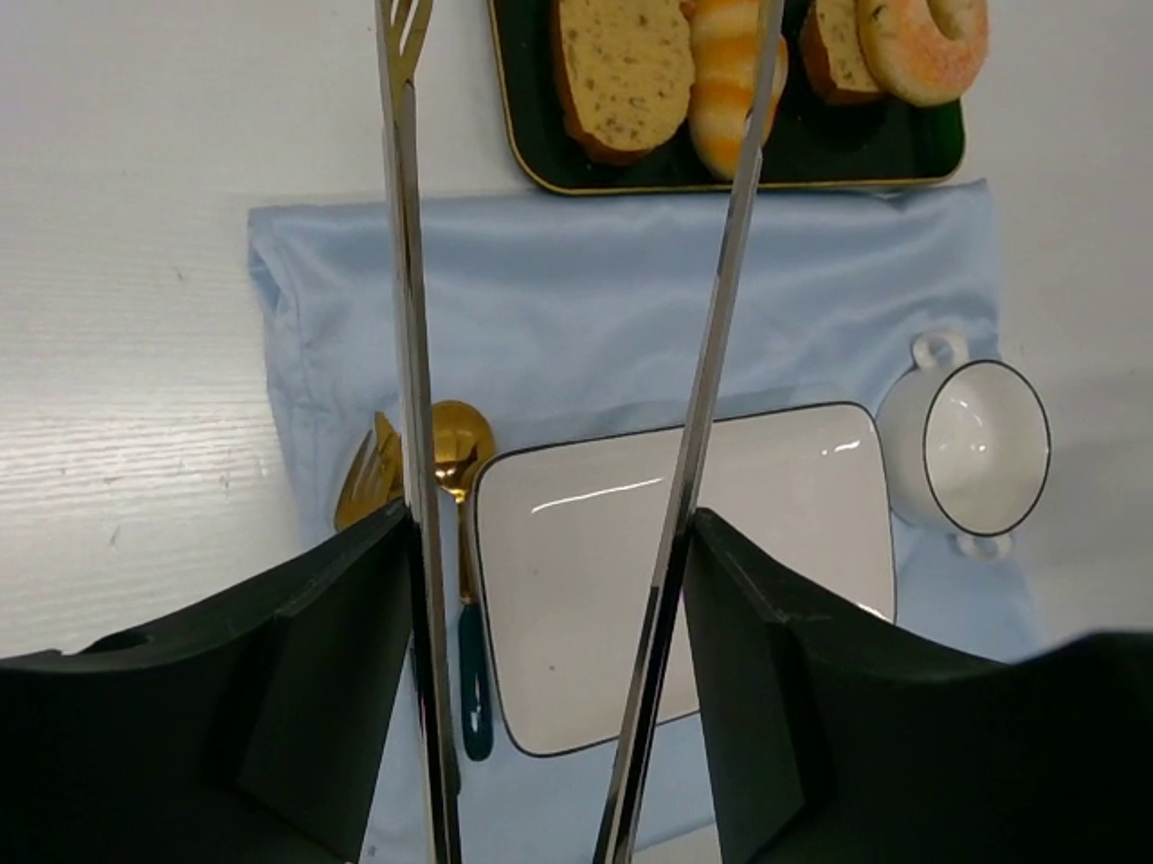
With pixel rows counted downward from the top edge, which has the smaller row number, the doughnut at pixel <926, 45> or the cup at pixel <962, 423>?
the doughnut
After a horizontal flip of this frame, like a selfie preview, where would the cup at pixel <962, 423> appear: left or right?
left
Trimming the picture strip by strip from its top, does the doughnut at pixel <926, 45> survive longer than the cup at pixel <962, 423>?
no
